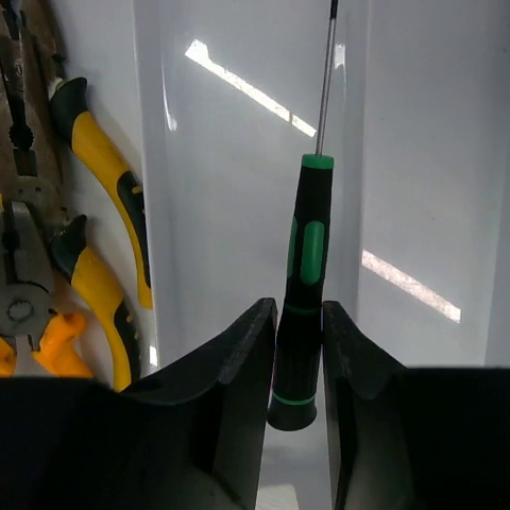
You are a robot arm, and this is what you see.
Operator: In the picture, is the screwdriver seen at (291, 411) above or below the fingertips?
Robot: Below.
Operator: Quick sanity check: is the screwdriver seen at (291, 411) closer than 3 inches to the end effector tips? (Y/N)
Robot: Y.
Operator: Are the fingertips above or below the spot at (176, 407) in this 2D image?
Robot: Above.
